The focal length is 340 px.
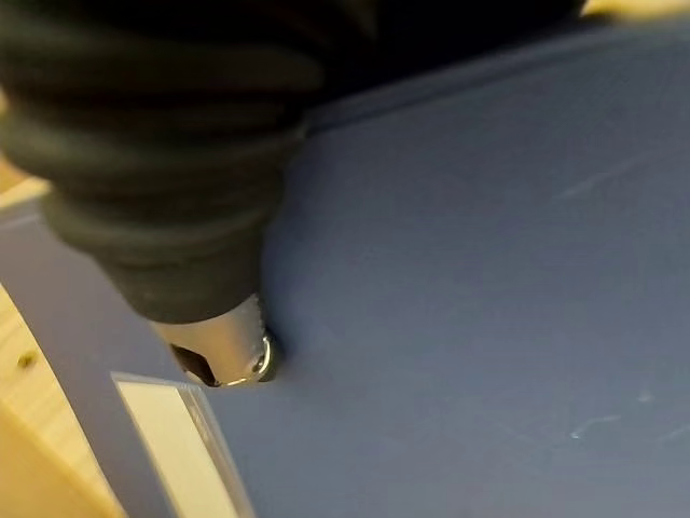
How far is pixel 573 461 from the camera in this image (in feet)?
0.347

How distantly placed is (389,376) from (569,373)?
52mm

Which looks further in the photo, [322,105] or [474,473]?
[474,473]

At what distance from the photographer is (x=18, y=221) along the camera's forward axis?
187mm

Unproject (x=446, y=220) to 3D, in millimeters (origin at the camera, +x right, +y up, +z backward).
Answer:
(29, 14, -85)

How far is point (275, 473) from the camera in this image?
0.514 feet

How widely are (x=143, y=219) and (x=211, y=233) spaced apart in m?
0.015

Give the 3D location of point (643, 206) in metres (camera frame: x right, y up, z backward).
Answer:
(0.070, 0.015, -0.076)

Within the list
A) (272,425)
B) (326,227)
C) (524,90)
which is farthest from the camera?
(272,425)

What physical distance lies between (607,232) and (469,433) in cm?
6.5

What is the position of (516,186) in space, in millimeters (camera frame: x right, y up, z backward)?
(44, 21, -79)

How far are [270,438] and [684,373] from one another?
131 mm

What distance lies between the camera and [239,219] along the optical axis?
0.086 metres

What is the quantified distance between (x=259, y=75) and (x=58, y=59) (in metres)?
0.034

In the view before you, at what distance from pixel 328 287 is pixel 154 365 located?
0.388 ft

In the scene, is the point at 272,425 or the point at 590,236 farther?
the point at 272,425

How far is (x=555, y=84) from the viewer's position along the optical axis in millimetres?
72

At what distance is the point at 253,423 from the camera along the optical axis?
0.452 ft

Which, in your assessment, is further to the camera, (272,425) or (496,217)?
(272,425)

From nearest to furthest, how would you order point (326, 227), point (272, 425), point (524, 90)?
1. point (524, 90)
2. point (326, 227)
3. point (272, 425)

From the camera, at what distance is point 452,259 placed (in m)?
0.089

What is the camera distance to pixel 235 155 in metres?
0.077

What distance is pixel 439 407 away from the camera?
0.333 ft
